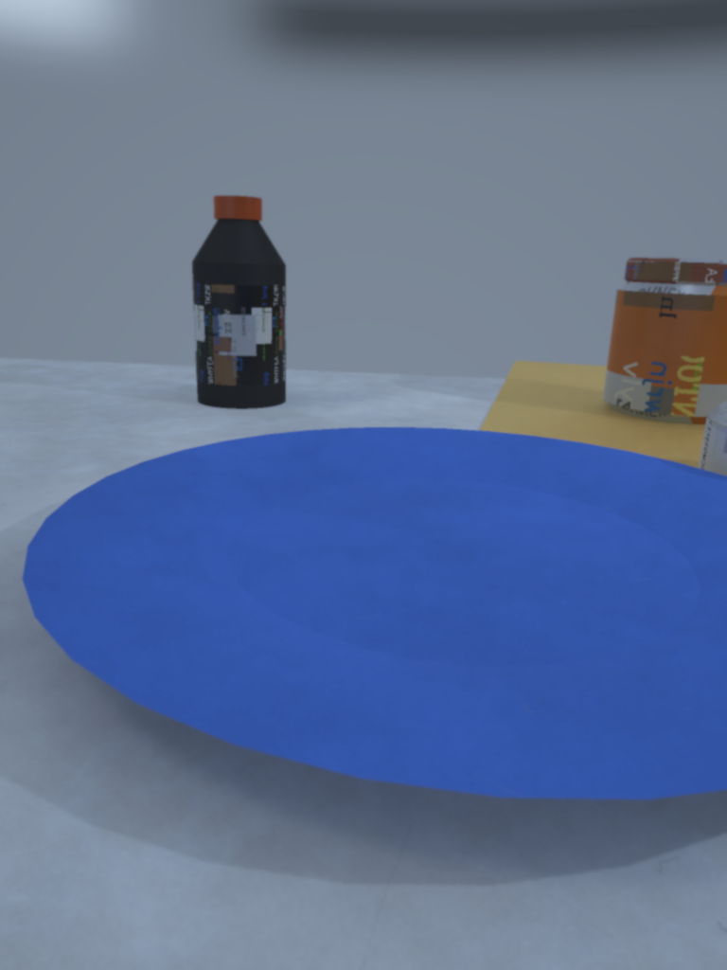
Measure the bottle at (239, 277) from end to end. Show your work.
True size ≈ 12.8 cm
Endpoints: (239, 196), (239, 408)
Apparent size = 408 − 196 = 212 px
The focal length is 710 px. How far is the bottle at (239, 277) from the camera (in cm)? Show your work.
Distance from the camera = focal length × true size ÷ apparent size = 710 × 12.8 ÷ 212 = 42.9 cm
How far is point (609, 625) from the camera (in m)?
0.183
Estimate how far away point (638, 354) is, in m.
0.447
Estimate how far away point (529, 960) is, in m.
0.099
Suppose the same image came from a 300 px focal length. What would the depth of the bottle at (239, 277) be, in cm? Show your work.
Distance from the camera = focal length × true size ÷ apparent size = 300 × 12.8 ÷ 212 = 18.1 cm
